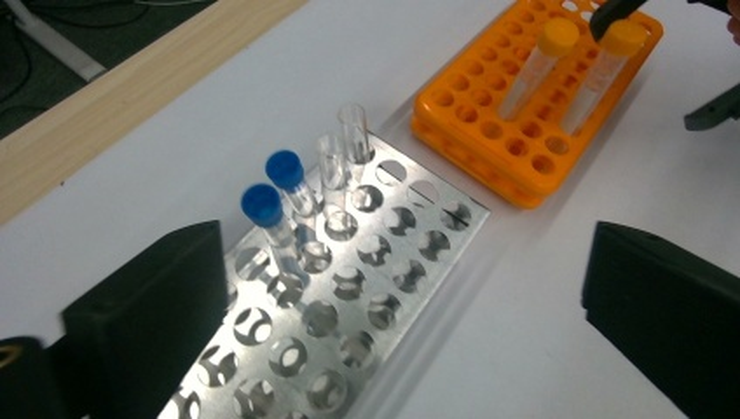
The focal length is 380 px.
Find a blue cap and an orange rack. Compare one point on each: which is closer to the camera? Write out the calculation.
Blue cap: pixel (260, 203), depth ≈ 15.9 cm
Orange rack: pixel (517, 152), depth ≈ 28.6 cm
Compare the depths: 15.9 < 28.6
Closer to the camera: blue cap
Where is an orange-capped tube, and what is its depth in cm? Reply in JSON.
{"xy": [559, 35], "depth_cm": 21.1}
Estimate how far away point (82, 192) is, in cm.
29.2
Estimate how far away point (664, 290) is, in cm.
7.0
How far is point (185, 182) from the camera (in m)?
0.30
